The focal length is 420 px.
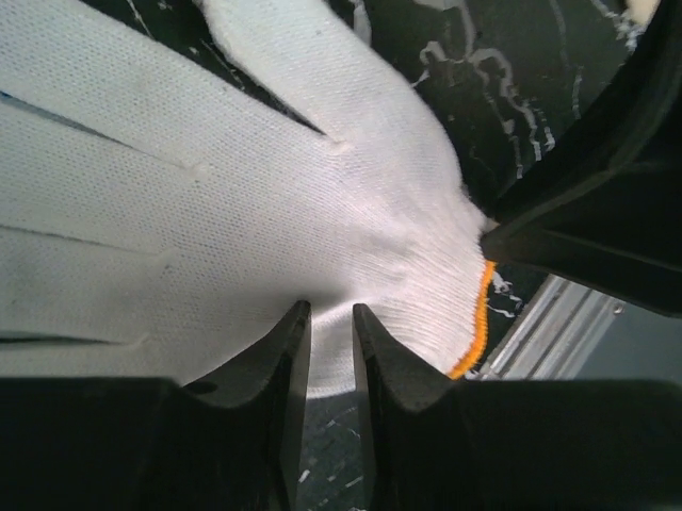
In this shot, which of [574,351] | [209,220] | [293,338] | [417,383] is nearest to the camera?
[417,383]

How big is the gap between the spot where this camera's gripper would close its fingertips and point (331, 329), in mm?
12

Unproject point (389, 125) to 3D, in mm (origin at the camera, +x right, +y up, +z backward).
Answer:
(20, 47, -147)

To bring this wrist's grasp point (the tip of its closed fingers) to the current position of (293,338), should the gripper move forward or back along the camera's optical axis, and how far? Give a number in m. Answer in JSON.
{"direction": "back", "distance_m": 0.042}

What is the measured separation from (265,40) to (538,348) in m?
0.247

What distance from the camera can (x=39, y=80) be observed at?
10.2 centimetres

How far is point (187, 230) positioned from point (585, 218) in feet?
0.458

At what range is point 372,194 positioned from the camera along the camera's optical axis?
155 millimetres

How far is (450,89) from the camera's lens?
176mm

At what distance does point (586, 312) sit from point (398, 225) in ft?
0.677

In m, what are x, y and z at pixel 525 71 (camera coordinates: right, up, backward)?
(0.092, 0.089, -0.197)

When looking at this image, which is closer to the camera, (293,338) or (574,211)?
(293,338)

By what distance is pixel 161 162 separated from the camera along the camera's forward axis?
12.1 cm

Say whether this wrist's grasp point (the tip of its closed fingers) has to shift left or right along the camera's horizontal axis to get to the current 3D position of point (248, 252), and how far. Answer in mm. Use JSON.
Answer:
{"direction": "left", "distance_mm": 27}

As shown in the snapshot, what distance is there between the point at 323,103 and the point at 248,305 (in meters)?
0.071

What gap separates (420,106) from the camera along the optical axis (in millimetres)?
150

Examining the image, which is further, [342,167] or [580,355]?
[580,355]

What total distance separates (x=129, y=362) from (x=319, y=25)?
0.394 ft

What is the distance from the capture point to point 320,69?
131 mm

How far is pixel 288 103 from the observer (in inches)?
5.23

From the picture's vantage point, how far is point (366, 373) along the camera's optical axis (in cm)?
8.4

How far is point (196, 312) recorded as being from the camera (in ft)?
0.444

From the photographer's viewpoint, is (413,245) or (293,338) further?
(413,245)

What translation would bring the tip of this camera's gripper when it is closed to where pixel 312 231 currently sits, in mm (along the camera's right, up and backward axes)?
(-6, 28, 3)

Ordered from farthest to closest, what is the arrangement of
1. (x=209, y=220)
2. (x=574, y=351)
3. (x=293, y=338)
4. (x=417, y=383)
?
(x=574, y=351)
(x=209, y=220)
(x=293, y=338)
(x=417, y=383)

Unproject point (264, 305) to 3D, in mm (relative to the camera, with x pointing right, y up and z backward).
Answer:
(-24, -16, -145)

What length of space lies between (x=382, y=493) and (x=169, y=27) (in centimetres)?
12.8
